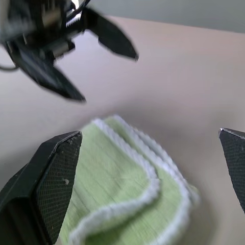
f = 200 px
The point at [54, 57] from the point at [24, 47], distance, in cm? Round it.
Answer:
3
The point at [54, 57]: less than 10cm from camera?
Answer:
No
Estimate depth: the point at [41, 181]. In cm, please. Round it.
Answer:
6
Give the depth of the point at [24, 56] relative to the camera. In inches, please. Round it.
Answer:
7
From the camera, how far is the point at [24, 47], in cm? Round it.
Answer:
17
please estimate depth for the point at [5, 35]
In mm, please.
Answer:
168
